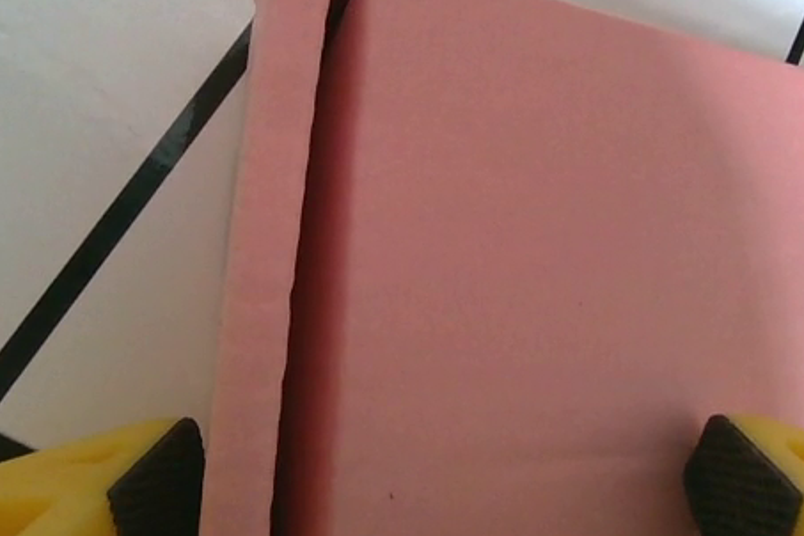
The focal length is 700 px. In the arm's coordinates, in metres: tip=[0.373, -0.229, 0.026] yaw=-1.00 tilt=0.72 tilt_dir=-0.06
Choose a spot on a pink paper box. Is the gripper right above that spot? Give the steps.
Pink paper box: at (543, 233)
Where the gripper would land: (450, 453)
Error right in the image ≈ 0.014 m
Error up in the image ≈ 0.030 m
Image right, in the arm's axes = (cos(yaw), sin(yaw)) = (cos(-1.00), sin(-1.00)) = (0.540, -0.841)
Image up, in the arm's axes = (-sin(yaw), cos(yaw)) = (0.841, 0.540)
Move = error right × image right + error up × image up = 0.014 × (0.540, -0.841) + 0.030 × (0.841, 0.540) = (0.033, 0.004) m
New position = tip + move = (0.373, -0.229) + (0.033, 0.004) = (0.406, -0.225) m
Distance to move = √(0.033² + 0.004²) = 0.033 m
Lined up (within 0.02 m)? 0.033 ≥ 0.02, so no
